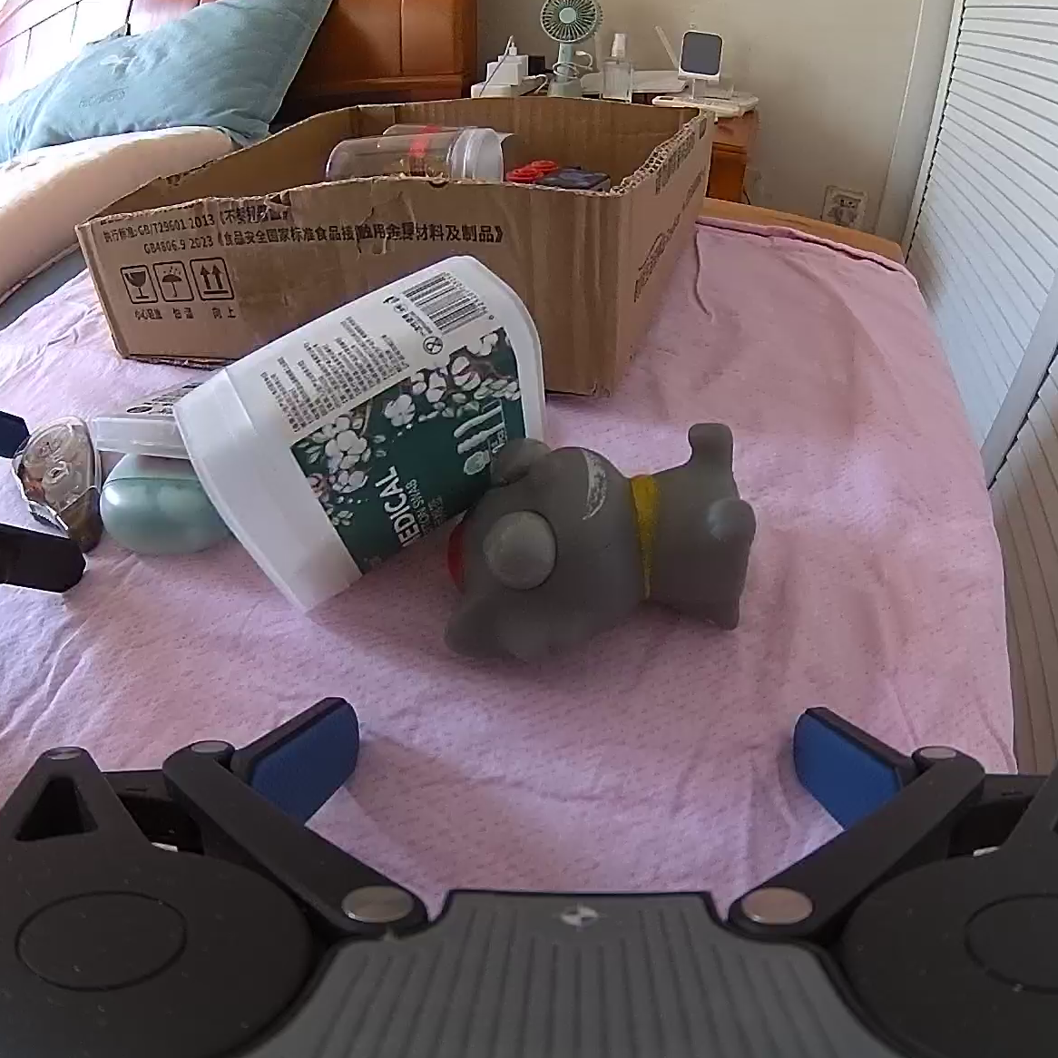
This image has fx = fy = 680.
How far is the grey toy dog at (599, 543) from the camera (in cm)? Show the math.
Real size ≈ 7.0 cm
Edges: (449, 557), (754, 530)
Size in pixels = √((754 − 449)² + (557 − 530)²) = 306 px
Distance = focal length × real size / size in pixels = 680 × 7.0 / 306 = 15.6 cm
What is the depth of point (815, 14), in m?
0.867
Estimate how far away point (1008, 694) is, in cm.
15.6
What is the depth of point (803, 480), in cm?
21.1
